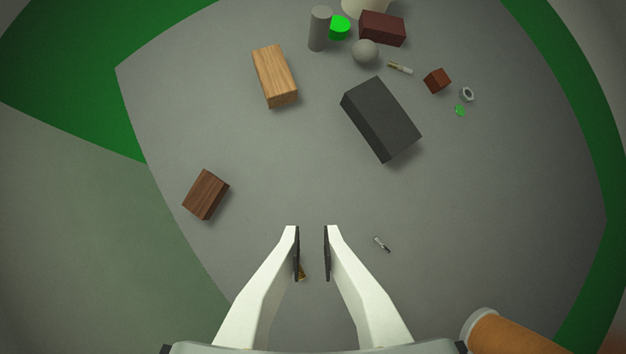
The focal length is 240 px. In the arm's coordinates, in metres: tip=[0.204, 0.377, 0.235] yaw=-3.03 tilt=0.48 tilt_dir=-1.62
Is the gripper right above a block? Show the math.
Block: at (205, 195)
Going straight down, the gripper lands at: (300, 223)
Offset right in the image ≈ -0.118 m
Offset up in the image ≈ 0.034 m
Image right, in the arm's axes = (cos(yaw), sin(yaw)) = (cos(-3.03), sin(-3.03)) = (-0.994, -0.111)
Image up, in the arm's axes = (-sin(yaw), cos(yaw)) = (0.111, -0.994)
Move = offset right * image right + offset up * image up = -0.118 * (-0.994, -0.111) + 0.034 * (0.111, -0.994) = (0.121, -0.021) m
Target = tip + move = (0.204, 0.377) + (0.121, -0.021) = (0.325, 0.356) m
Distance to move = sqrt(0.121^2 + (-0.021)^2) = 0.123 m
Lined up (within 0.02 m)? 0.123 >= 0.02, so no
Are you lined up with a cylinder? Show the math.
Cylinder: at (319, 27)
Going straight down, the gripper lands at: (300, 223)
Offset right in the image ≈ 0.022 m
Offset up in the image ≈ 0.261 m
Image right, in the arm's axes = (cos(yaw), sin(yaw)) = (cos(-3.03), sin(-3.03)) = (-0.994, -0.111)
Image up, in the arm's axes = (-sin(yaw), cos(yaw)) = (0.111, -0.994)
Move = offset right * image right + offset up * image up = 0.022 * (-0.994, -0.111) + 0.261 * (0.111, -0.994) = (0.007, -0.262) m
Target = tip + move = (0.204, 0.377) + (0.007, -0.262) = (0.211, 0.115) m
Distance to move = sqrt(0.007^2 + (-0.262)^2) = 0.262 m
Lined up (within 0.02 m)? 0.262 >= 0.02, so no
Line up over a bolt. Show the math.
Bolt: at (381, 244)
Going straight down, the gripper lands at: (300, 223)
Offset right in the image ≈ 0.107 m
Offset up in the image ≈ -0.031 m
Image right, in the arm's axes = (cos(yaw), sin(yaw)) = (cos(-3.03), sin(-3.03)) = (-0.994, -0.111)
Image up, in the arm's axes = (-sin(yaw), cos(yaw)) = (0.111, -0.994)
Move = offset right * image right + offset up * image up = 0.107 * (-0.994, -0.111) + (-0.031) * (0.111, -0.994) = (-0.110, 0.019) m
Target = tip + move = (0.204, 0.377) + (-0.110, 0.019) = (0.094, 0.396) m
Distance to move = sqrt((-0.110)^2 + 0.019^2) = 0.112 m
Lined up before the move (within 0.02 m)? 0.112 >= 0.02, so no
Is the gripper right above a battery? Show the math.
Battery: at (399, 68)
Going straight down, the gripper lands at: (300, 223)
Offset right in the image ≈ 0.159 m
Offset up in the image ≈ 0.239 m
Image right, in the arm's axes = (cos(yaw), sin(yaw)) = (cos(-3.03), sin(-3.03)) = (-0.994, -0.111)
Image up, in the arm's axes = (-sin(yaw), cos(yaw)) = (0.111, -0.994)
Move = offset right * image right + offset up * image up = 0.159 * (-0.994, -0.111) + 0.239 * (0.111, -0.994) = (-0.132, -0.255) m
Target = tip + move = (0.204, 0.377) + (-0.132, -0.255) = (0.072, 0.122) m
Distance to move = sqrt((-0.132)^2 + (-0.255)^2) = 0.287 m
Lined up (within 0.02 m)? 0.287 >= 0.02, so no
